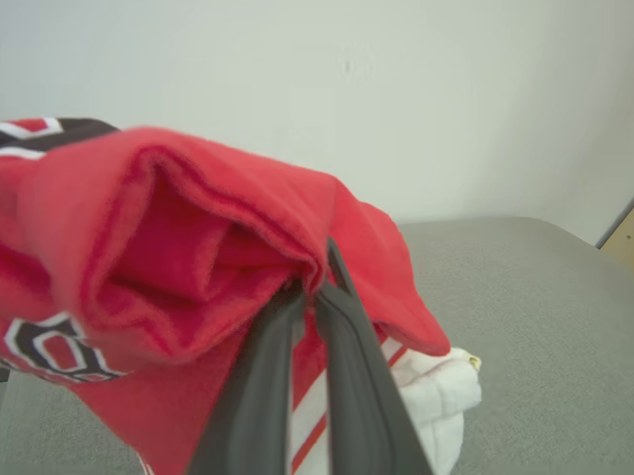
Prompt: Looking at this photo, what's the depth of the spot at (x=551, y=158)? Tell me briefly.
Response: I'd estimate 70.0 centimeters.

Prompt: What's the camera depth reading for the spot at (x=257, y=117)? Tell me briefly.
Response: I'd say 42.8 centimeters.

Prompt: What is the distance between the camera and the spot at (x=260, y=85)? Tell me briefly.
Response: Its depth is about 40.2 centimeters.

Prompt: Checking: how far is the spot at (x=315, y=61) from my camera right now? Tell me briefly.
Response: That's 40.6 centimeters.

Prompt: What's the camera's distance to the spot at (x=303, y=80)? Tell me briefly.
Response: It's 41.6 centimeters away.

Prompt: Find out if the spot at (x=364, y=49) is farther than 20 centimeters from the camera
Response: yep

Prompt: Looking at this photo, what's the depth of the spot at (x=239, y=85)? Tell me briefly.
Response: Maybe 39.3 centimeters.

